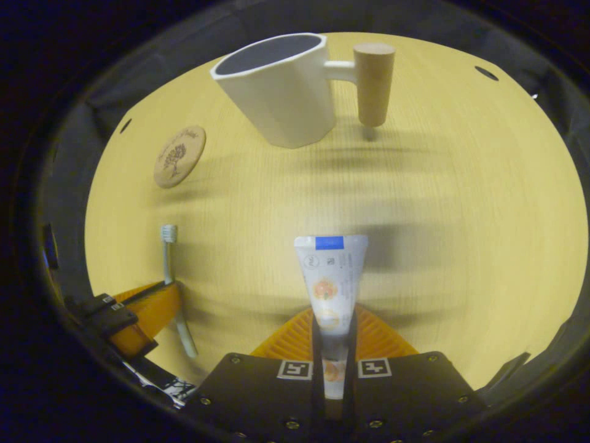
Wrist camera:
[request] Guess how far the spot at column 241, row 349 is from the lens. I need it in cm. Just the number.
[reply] 14.9
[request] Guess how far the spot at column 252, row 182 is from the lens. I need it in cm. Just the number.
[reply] 17.1
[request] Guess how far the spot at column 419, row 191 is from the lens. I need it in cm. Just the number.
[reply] 13.6
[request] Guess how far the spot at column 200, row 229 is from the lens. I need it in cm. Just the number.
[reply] 17.7
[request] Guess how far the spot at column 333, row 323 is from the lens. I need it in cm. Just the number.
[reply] 10.7
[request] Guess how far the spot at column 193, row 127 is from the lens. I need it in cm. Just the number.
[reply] 20.6
